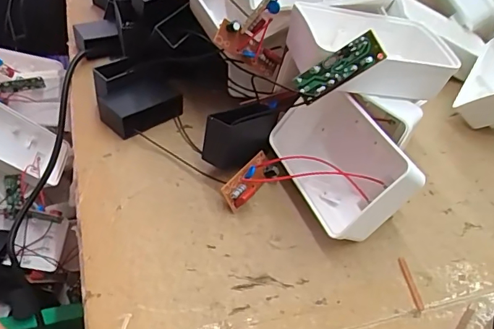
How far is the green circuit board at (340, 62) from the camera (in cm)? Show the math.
Edges: (297, 93), (379, 43)
Actual size ≈ 4.8 cm
Apparent size = √((379 − 297)² + (93 − 43)²) = 96 px
Focal length ≈ 460 px
Depth = focal length × actual size ÷ apparent size = 460 × 4.8 ÷ 96 = 23.0 cm
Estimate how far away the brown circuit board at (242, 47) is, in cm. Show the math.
Edges: (218, 29), (281, 62)
Actual size ≈ 4.4 cm
Apparent size = √((281 − 218)² + (62 − 29)²) = 71 px
Depth = focal length × actual size ÷ apparent size = 460 × 4.4 ÷ 71 = 28.5 cm
